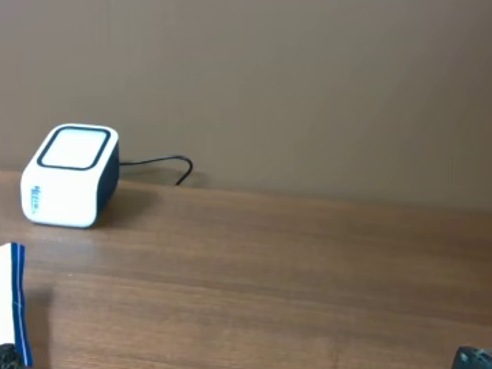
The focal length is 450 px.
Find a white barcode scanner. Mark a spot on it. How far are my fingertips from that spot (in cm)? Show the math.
Where the fingertips would meet: at (236, 366), depth ≈ 9.5 cm
White barcode scanner: at (70, 178), depth ≈ 49.3 cm
Forward = object depth − fingertip depth = 49.3 − 9.5 = 39.8 cm
Right of the fingertips ≈ -18.6 cm
Down from the fingertips ≈ -6.3 cm
Straight-line distance = √(forward² + right² + down²) = √(39.8² + (-18.6)² + (-6.3)²) = 44.4 cm
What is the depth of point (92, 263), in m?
0.45
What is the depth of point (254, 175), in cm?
63.3
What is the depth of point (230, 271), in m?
0.45
